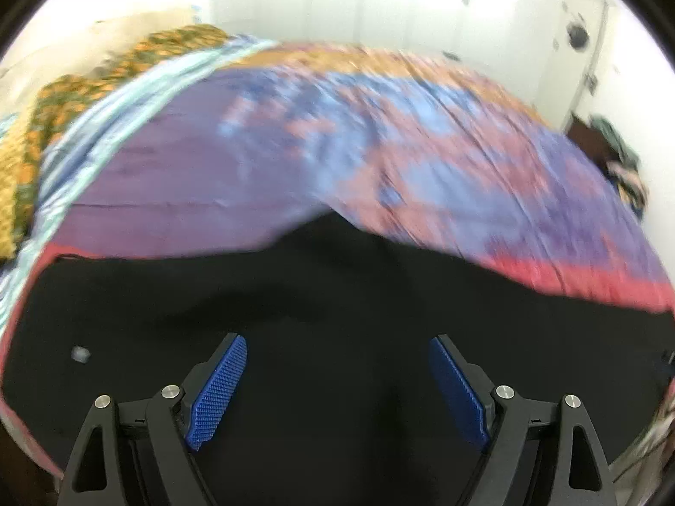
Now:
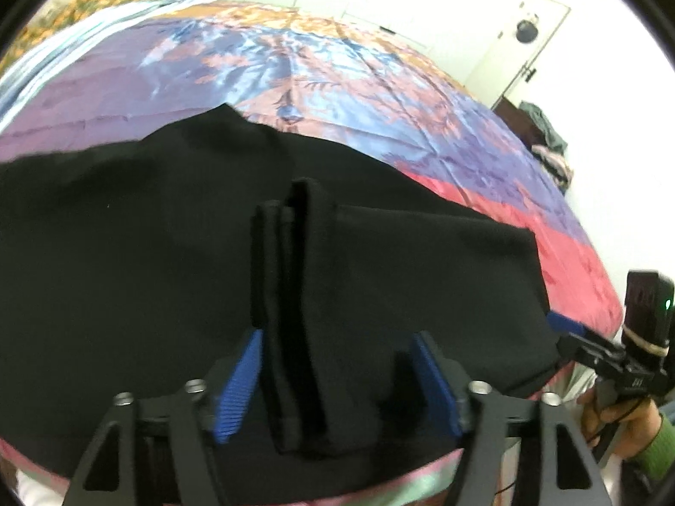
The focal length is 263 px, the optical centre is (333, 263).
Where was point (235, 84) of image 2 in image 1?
[328, 160]
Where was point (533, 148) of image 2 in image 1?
[609, 168]
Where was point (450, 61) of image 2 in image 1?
[516, 81]
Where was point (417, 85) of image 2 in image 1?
[500, 131]
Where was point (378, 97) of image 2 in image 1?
[469, 158]
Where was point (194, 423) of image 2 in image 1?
on the gripper
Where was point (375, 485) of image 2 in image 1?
out of view
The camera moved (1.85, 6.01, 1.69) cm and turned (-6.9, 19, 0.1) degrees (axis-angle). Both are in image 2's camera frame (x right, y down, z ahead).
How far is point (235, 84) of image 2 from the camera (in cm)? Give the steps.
Match in image 1: (328, 160)
Lens distortion: too large to triangulate
Estimated depth ≈ 25.0 cm
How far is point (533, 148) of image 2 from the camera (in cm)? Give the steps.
Match in image 1: (609, 168)
Lens distortion: too large to triangulate
Estimated depth ≈ 143.1 cm
